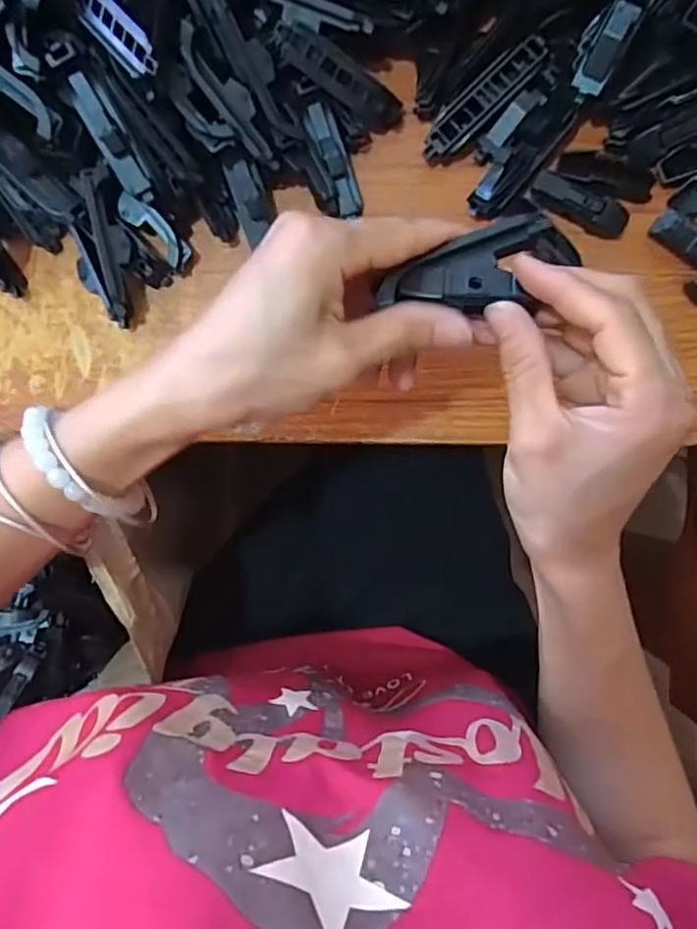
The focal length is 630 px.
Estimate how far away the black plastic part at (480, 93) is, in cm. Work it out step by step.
Edges: (423, 154), (546, 43)
Actual size: about 8.9 cm
Size in pixels = sqrt((546 - 423)^2 + (154 - 43)^2) = 166 px
Distance = focal length * actual size / size in pixels = 630 * 8.9 / 166 = 33.8 cm
